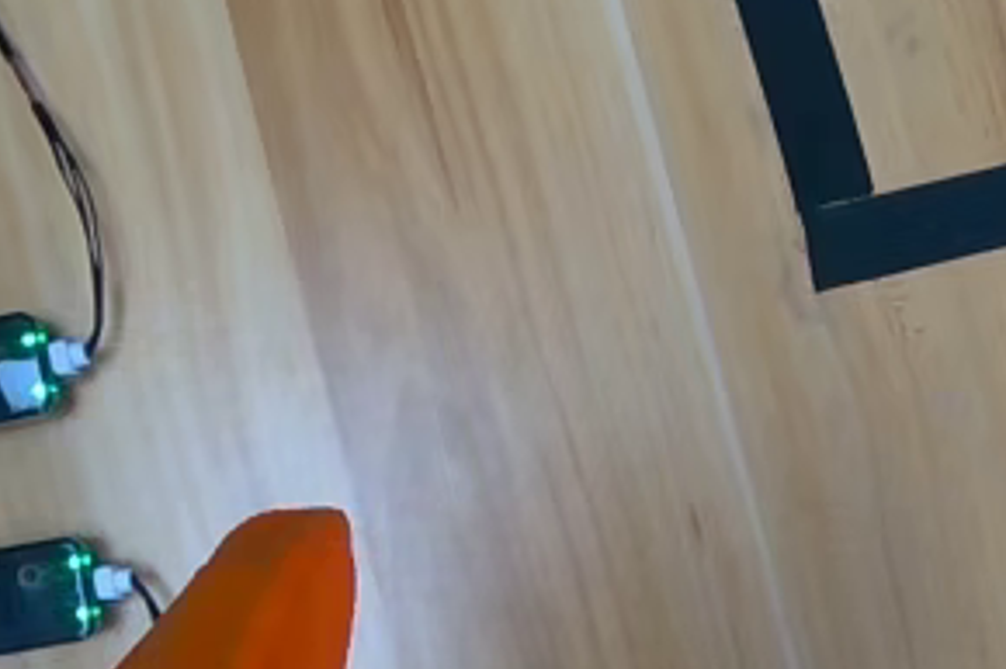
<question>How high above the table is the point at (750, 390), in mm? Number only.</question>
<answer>0</answer>
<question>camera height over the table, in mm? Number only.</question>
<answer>325</answer>
